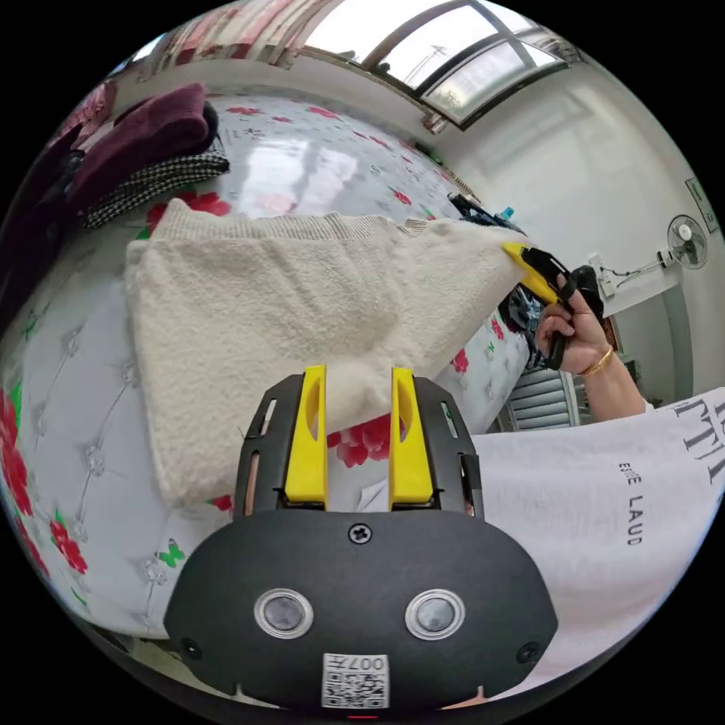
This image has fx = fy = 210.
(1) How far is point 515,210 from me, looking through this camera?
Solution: Roughly 45.3 inches
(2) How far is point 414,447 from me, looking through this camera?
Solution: Roughly 3.0 inches
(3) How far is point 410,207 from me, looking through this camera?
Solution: Roughly 22.5 inches
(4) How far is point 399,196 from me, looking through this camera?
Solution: Roughly 22.3 inches
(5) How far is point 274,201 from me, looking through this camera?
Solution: Roughly 12.0 inches
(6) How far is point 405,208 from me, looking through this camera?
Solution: Roughly 21.5 inches
